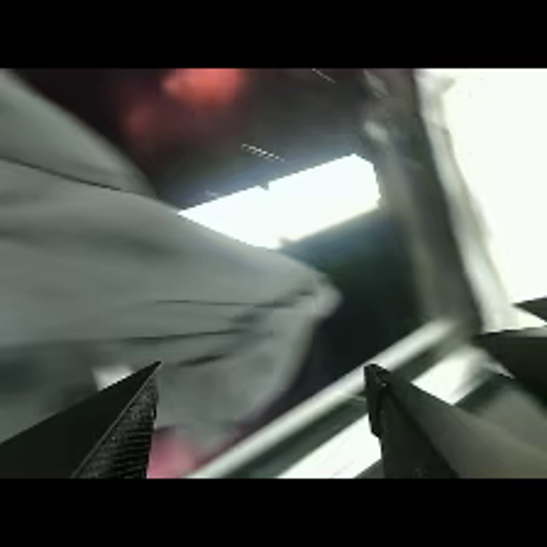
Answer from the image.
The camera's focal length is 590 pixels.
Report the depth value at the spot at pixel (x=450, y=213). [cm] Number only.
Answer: 57.8
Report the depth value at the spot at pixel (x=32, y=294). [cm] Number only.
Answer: 34.3
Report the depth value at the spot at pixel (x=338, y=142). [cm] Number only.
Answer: 49.7
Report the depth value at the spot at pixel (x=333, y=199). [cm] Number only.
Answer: 50.5
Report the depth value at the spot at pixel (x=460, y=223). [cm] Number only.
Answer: 58.8
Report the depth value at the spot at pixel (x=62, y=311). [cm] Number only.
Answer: 35.5
